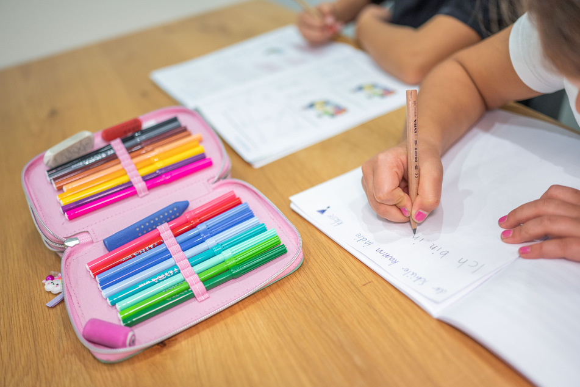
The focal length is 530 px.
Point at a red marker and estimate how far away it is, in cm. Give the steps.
Position in the image: (156, 237)
Edges: (89, 270), (236, 197)
Span in pixels = √((236 − 89)² + (270 − 197)²) = 164 px
Real span ≈ 13.1 cm
Distance from the camera = focal length × real span ÷ span in pixels = 530 × 13.1 ÷ 164 = 42.3 cm
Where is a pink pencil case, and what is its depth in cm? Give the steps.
Position in the image: (134, 209)
Edges: (51, 248), (285, 219)
Span in pixels = √((285 − 51)² + (248 − 219)²) = 236 px
Real span ≈ 19.6 cm
Distance from the camera = focal length × real span ÷ span in pixels = 530 × 19.6 ÷ 236 = 44.0 cm
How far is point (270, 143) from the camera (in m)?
0.556
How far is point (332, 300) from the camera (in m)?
0.387
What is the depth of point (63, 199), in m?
0.456
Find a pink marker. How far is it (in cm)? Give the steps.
Position in the image: (134, 191)
Edges: (66, 216), (211, 160)
Span in pixels = √((211 − 66)² + (216 − 160)²) = 155 px
Real span ≈ 13.9 cm
Distance from the camera = focal length × real span ÷ span in pixels = 530 × 13.9 ÷ 155 = 47.5 cm
